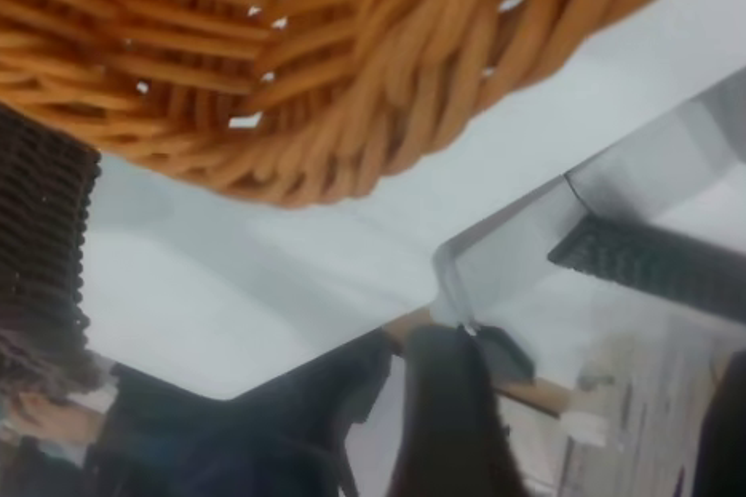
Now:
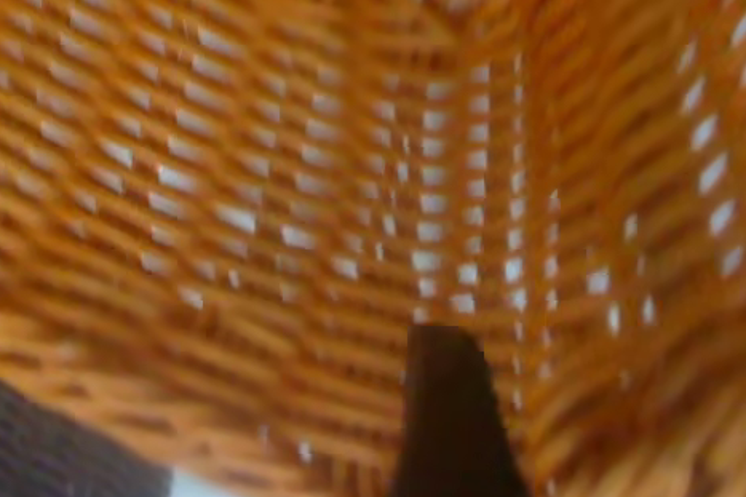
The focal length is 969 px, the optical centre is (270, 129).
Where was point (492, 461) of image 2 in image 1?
on the gripper
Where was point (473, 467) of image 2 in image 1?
on the gripper
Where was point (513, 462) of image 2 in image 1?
on the gripper
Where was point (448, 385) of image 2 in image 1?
on the gripper
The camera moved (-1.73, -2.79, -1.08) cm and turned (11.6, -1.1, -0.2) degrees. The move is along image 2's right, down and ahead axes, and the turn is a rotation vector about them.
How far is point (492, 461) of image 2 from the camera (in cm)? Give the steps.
Same point in image 1: it moves with the camera, so can't triangulate
Estimated depth ≈ 9.0 cm
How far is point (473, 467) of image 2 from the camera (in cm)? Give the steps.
Same point in image 1: it moves with the camera, so can't triangulate
Estimated depth ≈ 8.9 cm
